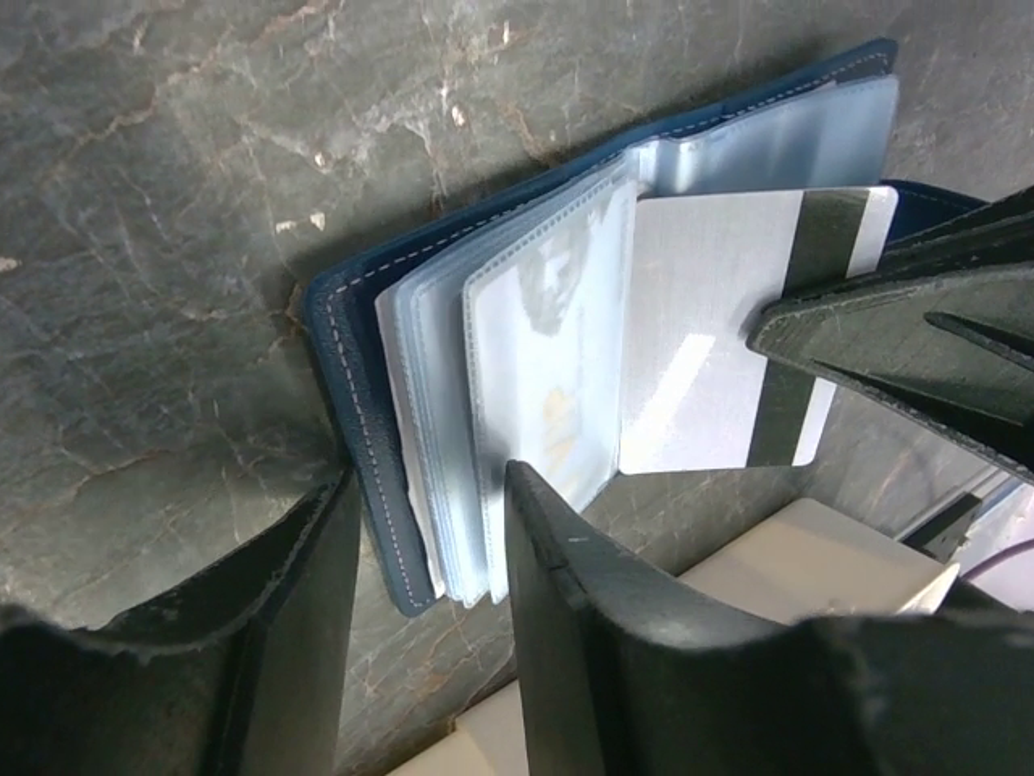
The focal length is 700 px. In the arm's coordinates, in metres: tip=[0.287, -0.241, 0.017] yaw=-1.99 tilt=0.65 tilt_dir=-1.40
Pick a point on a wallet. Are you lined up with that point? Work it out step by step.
Wallet: at (795, 136)
Where the gripper would land if it went straight down: (428, 477)
Offset right in the picture ≈ 0.098 m
Offset up in the picture ≈ 0.060 m
Picture right, in the arm's axes = (cos(yaw), sin(yaw)) = (cos(-1.99), sin(-1.99)) = (-0.407, -0.913)
Picture up, in the arm's axes = (-sin(yaw), cos(yaw)) = (0.913, -0.407)
Move = offset right * picture right + offset up * picture up = 0.098 * (-0.407, -0.913) + 0.060 * (0.913, -0.407) = (0.015, -0.114) m
New position = tip + move = (0.287, -0.241) + (0.015, -0.114) = (0.302, -0.355) m
Distance to move = sqrt(0.015^2 + (-0.114)^2) = 0.115 m
Lined up (within 0.02 m)? 0.115 >= 0.02, so no
